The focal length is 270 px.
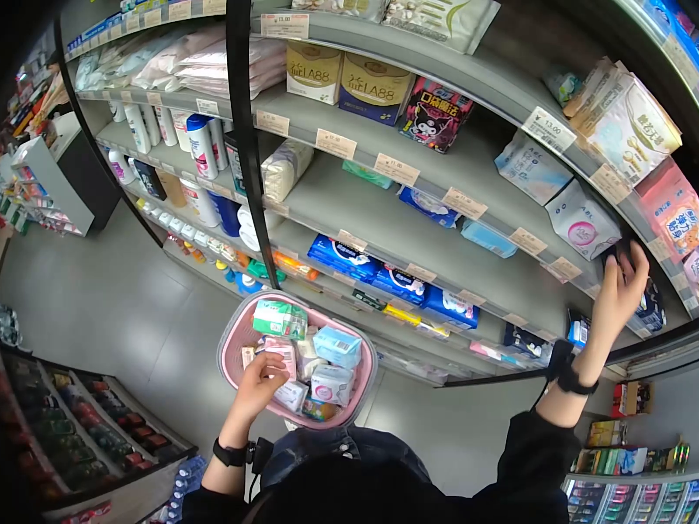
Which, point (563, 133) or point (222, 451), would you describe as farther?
point (222, 451)

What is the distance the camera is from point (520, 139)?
30.8 centimetres

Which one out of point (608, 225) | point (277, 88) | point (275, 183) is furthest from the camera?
point (275, 183)

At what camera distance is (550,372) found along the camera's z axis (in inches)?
12.19

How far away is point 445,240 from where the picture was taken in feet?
1.73

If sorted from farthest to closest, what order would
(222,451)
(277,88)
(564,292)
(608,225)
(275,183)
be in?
(564,292) > (275,183) > (277,88) > (222,451) > (608,225)

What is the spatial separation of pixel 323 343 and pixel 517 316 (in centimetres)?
48.4

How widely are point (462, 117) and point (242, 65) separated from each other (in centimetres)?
28.6

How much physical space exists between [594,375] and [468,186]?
32.4 centimetres

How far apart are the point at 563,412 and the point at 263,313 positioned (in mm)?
674

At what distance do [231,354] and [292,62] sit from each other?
0.69 meters

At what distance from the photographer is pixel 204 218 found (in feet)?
2.38

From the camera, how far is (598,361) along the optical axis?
0.718 ft

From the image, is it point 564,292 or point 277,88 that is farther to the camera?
point 564,292

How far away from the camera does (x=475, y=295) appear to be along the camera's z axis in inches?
18.91

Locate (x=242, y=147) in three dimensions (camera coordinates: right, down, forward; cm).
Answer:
(-16.6, -17.5, 36.2)

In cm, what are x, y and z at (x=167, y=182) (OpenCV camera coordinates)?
(-57.2, -25.2, 67.1)

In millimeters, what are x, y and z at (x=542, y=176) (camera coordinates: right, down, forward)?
(286, -135, 312)

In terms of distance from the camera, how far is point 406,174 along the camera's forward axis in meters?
0.32

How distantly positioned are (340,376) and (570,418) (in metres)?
0.54

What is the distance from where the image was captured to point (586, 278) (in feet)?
0.99

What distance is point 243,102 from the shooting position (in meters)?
0.29

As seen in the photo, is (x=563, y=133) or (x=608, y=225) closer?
(x=563, y=133)
